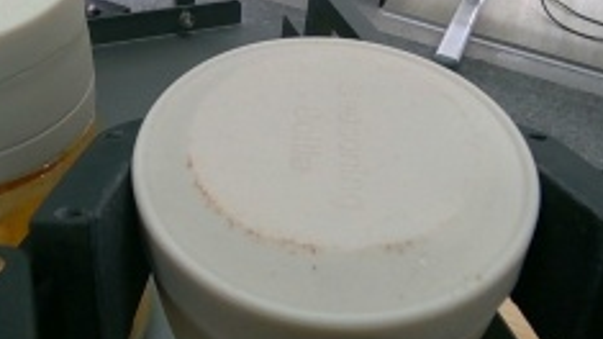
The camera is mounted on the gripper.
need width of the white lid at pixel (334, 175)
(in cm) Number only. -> 5.4
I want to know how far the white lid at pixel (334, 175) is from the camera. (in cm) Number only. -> 7.5
